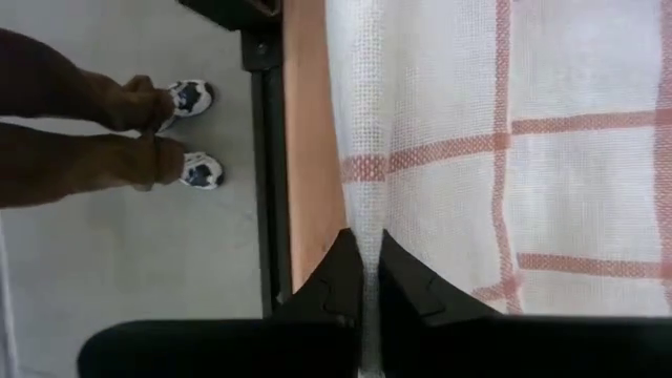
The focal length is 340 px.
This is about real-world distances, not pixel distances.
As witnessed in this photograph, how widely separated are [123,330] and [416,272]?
57 millimetres

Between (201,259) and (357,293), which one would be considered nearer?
(357,293)

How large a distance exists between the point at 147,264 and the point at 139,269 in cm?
4.6

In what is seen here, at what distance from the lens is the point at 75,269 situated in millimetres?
1233

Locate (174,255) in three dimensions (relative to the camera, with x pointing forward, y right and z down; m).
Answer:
(1.057, -0.498, 0.205)

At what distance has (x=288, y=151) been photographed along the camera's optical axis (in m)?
0.182

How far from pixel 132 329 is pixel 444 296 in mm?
51

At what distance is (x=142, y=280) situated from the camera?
1118 mm

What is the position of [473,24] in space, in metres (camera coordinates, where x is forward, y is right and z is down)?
(0.141, 0.058, -0.070)

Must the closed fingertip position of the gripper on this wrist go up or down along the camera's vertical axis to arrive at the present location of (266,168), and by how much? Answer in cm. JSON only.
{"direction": "up", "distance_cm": 3.1}

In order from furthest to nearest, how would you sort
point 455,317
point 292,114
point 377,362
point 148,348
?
1. point 292,114
2. point 377,362
3. point 455,317
4. point 148,348

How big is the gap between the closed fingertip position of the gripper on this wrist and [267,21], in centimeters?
13.3

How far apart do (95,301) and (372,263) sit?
1479 mm

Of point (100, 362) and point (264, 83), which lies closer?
point (100, 362)

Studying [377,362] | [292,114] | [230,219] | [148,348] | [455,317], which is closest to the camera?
[148,348]

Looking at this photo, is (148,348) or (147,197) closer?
(148,348)

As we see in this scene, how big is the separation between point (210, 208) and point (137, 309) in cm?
48.7

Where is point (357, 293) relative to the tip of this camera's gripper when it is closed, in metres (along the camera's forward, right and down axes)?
(-0.043, -0.006, 0.002)

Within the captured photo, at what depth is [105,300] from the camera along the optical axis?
1193mm

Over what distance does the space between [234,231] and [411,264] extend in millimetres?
944

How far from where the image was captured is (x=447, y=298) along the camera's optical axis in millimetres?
63

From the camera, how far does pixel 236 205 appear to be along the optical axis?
95.7 centimetres

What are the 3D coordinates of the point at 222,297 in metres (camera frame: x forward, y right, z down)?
(1.005, -0.333, 0.320)

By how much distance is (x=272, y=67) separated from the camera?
0.180 metres

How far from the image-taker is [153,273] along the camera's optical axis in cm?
109.6

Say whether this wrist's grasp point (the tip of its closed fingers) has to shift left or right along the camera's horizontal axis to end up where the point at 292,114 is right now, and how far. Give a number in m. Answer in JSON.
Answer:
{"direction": "left", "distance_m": 0.032}

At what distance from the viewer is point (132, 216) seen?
1.104m
